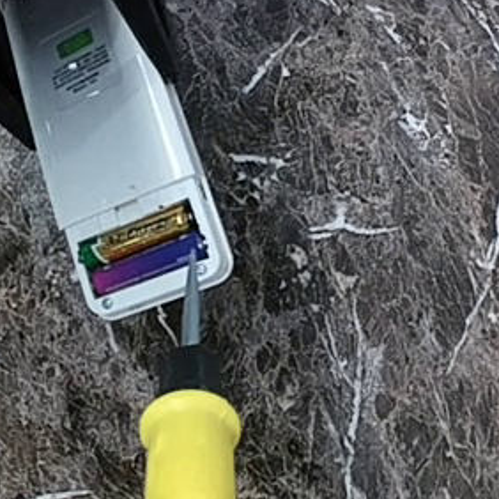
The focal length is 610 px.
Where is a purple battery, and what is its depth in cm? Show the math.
Pixel: (156, 261)
Edges: (93, 284), (204, 243)
Apparent span = √((204 - 93)² + (284 - 243)²) = 118 px
Physical span ≈ 4.3 cm
Depth = focal length · physical span / apparent span = 610 · 4.3 / 118 = 22.2 cm
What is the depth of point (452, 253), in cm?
41.4
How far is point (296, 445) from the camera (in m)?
0.34
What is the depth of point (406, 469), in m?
0.34
